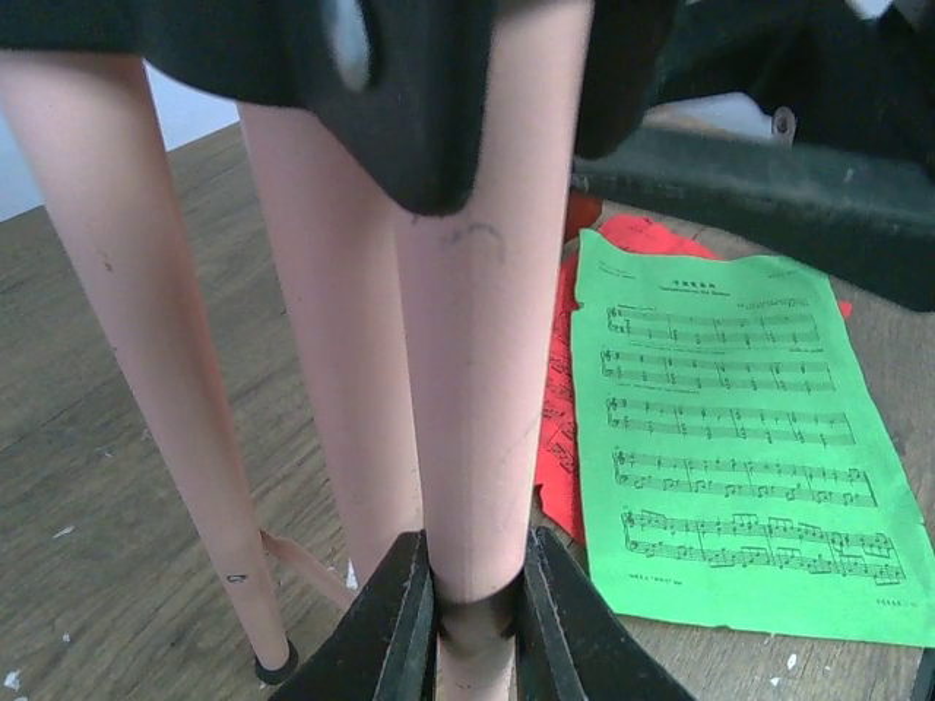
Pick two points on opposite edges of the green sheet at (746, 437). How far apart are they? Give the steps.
Real size ≈ 21.2 cm
Edge pixels: (579, 423), (892, 450)
Size in the image = √((892 - 579)² + (450 - 423)²) = 314 px
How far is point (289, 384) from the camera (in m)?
0.389
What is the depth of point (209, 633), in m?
0.288
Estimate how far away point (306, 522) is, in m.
0.329
